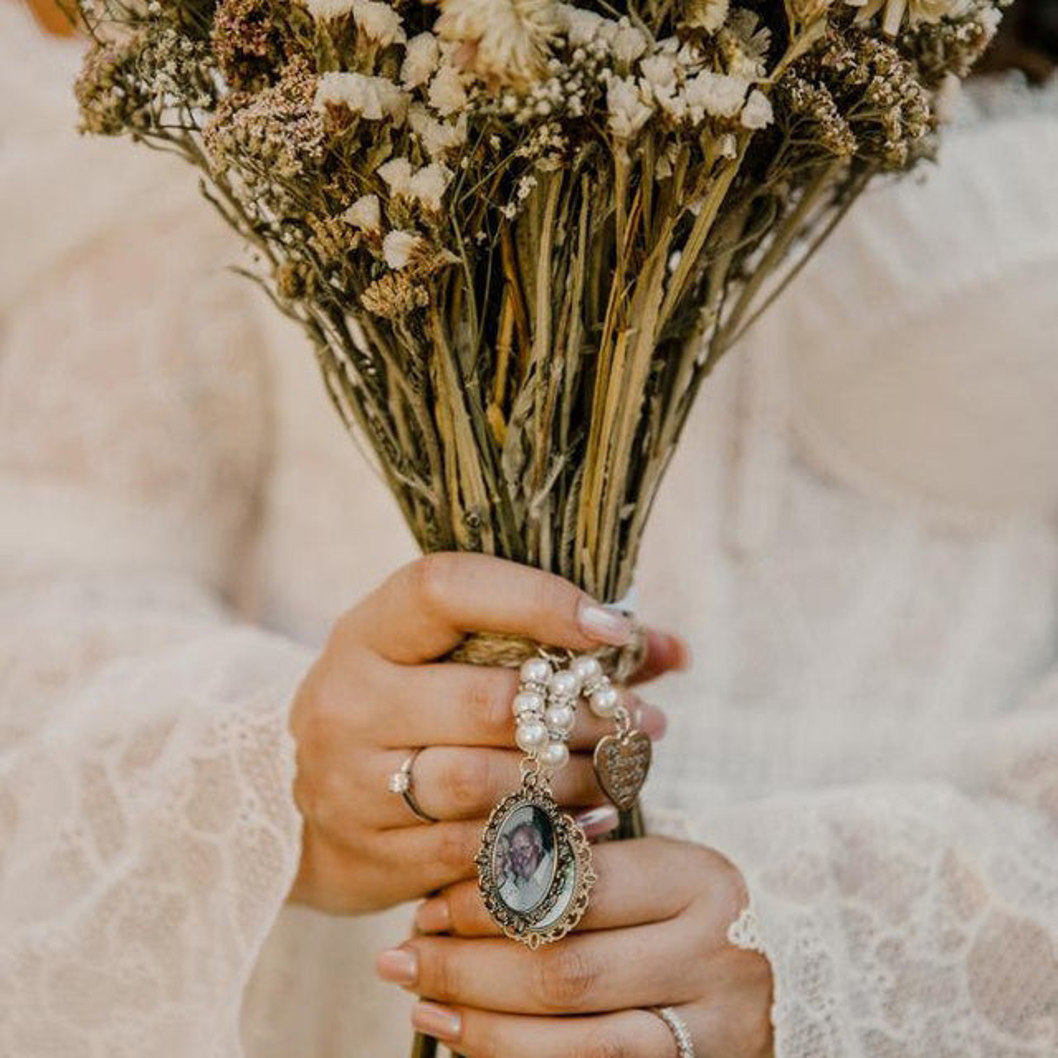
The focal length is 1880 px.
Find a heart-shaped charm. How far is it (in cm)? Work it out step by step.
Pixel: (622, 766)
Opposite edges: (620, 810), (627, 733)
Apparent size = √((627 - 620)² + (810 - 733)²) = 77 px
Real size ≈ 1.9 cm
Distance = focal length × real size / apparent size = 1880 × 1.9 / 77 = 46.4 cm
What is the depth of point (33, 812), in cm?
52.1
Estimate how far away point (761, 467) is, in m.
0.581
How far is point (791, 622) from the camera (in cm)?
59.3
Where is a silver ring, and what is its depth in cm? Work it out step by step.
Pixel: (407, 787)
Opposite edges: (402, 764), (420, 820)
Apparent size = √((420 - 402)² + (820 - 764)²) = 59 px
Real size ≈ 1.5 cm
Distance = focal length × real size / apparent size = 1880 × 1.5 / 59 = 47.8 cm
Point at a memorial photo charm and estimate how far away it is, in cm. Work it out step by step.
Pixel: (534, 867)
Opposite edges: (526, 777), (541, 943)
Apparent size = √((541 - 526)² + (943 - 777)²) = 167 px
Real size ≈ 3.9 cm
Distance = focal length × real size / apparent size = 1880 × 3.9 / 167 = 43.9 cm
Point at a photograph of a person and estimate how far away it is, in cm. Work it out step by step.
Pixel: (526, 858)
Opposite edges: (523, 913), (529, 805)
Apparent size = √((529 - 523)² + (913 - 805)²) = 108 px
Real size ≈ 2.5 cm
Distance = focal length × real size / apparent size = 1880 × 2.5 / 108 = 43.5 cm
